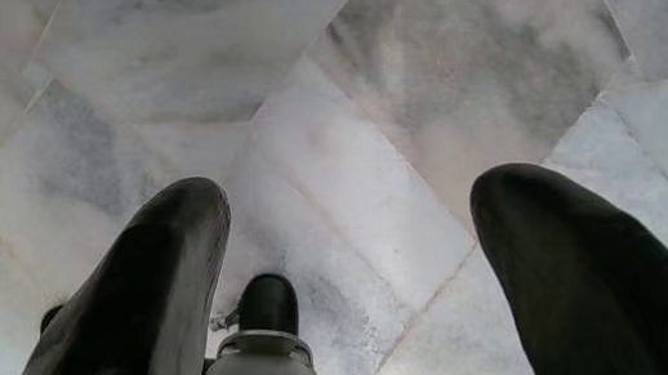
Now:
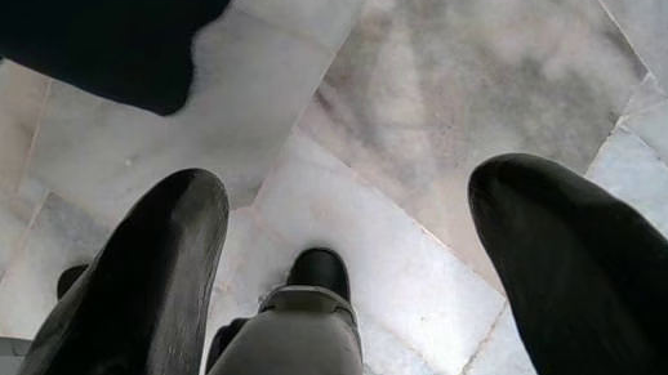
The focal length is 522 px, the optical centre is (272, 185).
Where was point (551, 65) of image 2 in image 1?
[547, 35]
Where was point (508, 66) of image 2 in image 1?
[508, 30]
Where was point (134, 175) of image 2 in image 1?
[141, 76]
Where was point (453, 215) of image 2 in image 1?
[438, 158]
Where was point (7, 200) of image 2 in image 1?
[8, 80]
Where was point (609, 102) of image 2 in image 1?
[593, 76]
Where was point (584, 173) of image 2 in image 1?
[561, 136]
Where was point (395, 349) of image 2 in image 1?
[366, 277]
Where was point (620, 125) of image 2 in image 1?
[600, 99]
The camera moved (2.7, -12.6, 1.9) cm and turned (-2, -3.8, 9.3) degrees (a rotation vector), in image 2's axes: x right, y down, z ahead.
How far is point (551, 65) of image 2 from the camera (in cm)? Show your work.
Match in image 1: (547, 35)
Lens distortion: small
Corrected for the turn = (547, 35) rotated by (2, 3.8, -9.3) degrees = (565, -39)
Parallax in y = -39 − 65 = -104 px
Pixels from centre = -39 − 185 = -224 px
Depth = (focal length × move down − pixels from centre × move ahead) / parallax = (522 × (-12.6) − (-224) × 1.9) / (-104) = (-6577.2 − (-425.6)) / (-104) = -6151.6 / (-104) = 59.2 cm
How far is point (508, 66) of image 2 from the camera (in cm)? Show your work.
Match in image 1: (508, 30)
Lens distortion: small
Corrected for the turn = (508, 30) rotated by (2, 3.8, -9.3) degrees = (523, -36)
Parallax in y = -36 − 66 = -102 px
Pixels from centre = -36 − 185 = -221 px
Depth = (focal length × move down − pixels from centre × move ahead) / parallax = (522 × (-12.6) − (-221) × 1.9) / (-102) = (-6577.2 − (-419.9)) / (-102) = -6157.3 / (-102) = 60.4 cm
